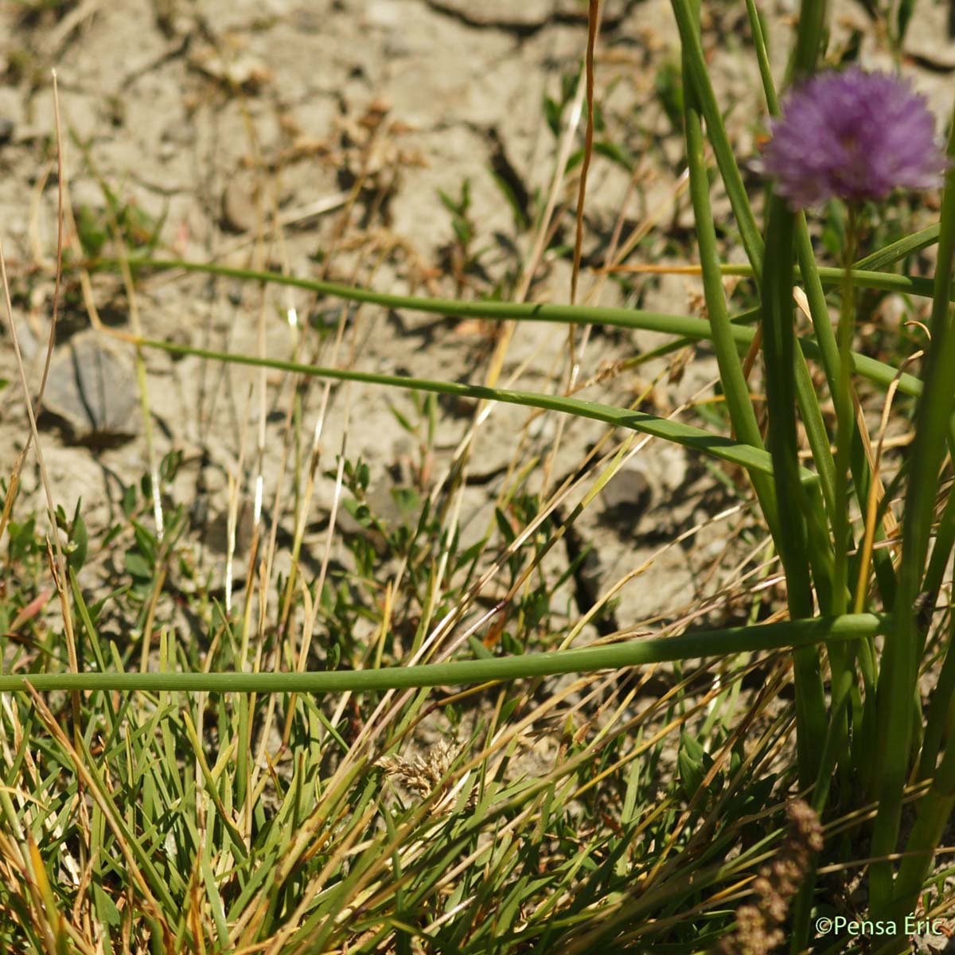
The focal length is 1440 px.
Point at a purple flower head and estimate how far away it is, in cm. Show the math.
Pixel: (851, 139)
Edge pixels: (765, 147), (934, 132)
Size in the image = √((934 − 765)² + (147 − 132)²) = 170 px
True size ≈ 2.8 cm
Depth = focal length × true size / size in the image = 1440 × 2.8 / 170 = 23.7 cm
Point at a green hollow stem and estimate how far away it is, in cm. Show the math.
Pixel: (567, 310)
Edge pixels: (97, 264), (917, 379)
Size in the image = √((917 − 97)² + (379 − 264)²) = 828 px
True size ≈ 17.9 cm
Depth = focal length × true size / size in the image = 1440 × 17.9 / 828 = 31.1 cm
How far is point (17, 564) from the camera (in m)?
0.420
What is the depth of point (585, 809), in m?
0.367
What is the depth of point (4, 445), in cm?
45.9
